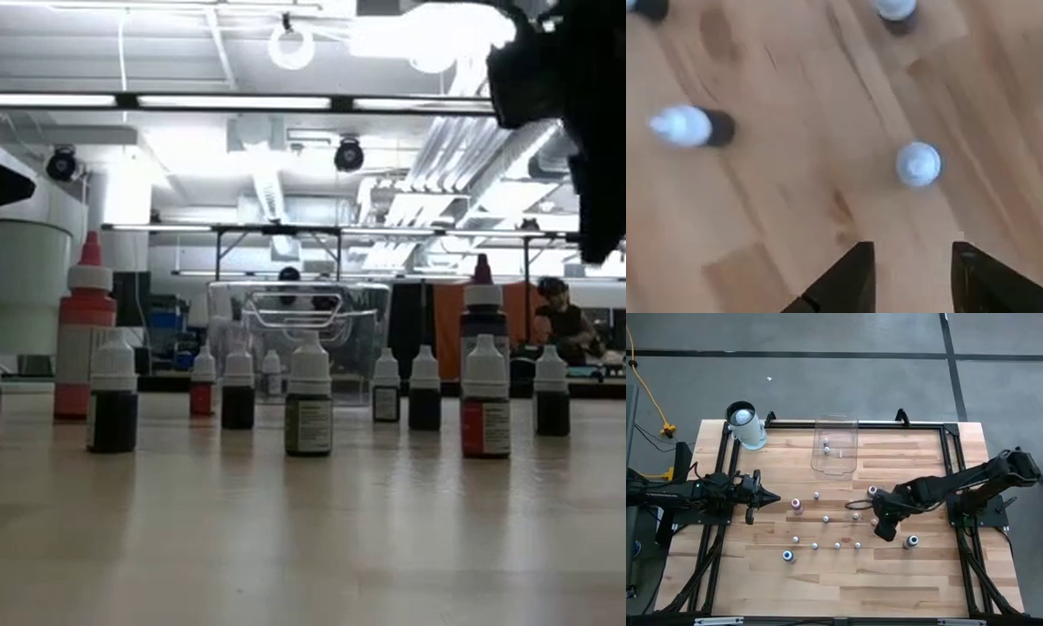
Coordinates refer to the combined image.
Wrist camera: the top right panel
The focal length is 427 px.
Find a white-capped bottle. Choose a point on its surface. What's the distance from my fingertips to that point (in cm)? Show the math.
Where the fingertips would meet: pixel (914, 258), depth: about 10.9 cm
White-capped bottle: pixel (917, 163), depth: about 16.1 cm
Forward = object depth - fingertip depth = 16.1 - 10.9 = 5.2 cm
Right of the fingertips: about 0.6 cm
Down from the fingertips: about -2.7 cm
Distance = sqrt(forward^2 + right^2 + down^2) = sqrt(5.2^2 + 0.6^2 + (-2.7)^2) = 5.9 cm
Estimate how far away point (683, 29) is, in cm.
21.2
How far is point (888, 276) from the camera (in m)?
0.21
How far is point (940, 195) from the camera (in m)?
0.20
